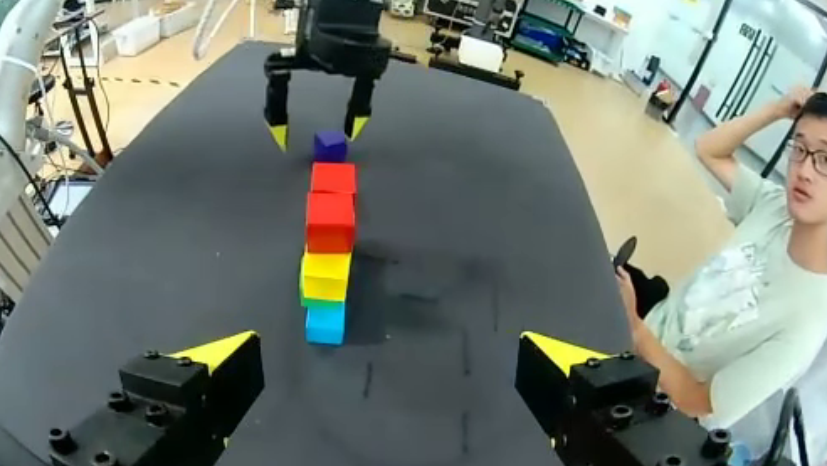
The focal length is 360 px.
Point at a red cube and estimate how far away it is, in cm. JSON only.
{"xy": [330, 212], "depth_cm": 22.2}
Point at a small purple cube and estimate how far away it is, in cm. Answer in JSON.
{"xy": [330, 142], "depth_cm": 41.6}
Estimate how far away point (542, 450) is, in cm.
23.7
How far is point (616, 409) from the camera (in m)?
0.058
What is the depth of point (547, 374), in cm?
8.5
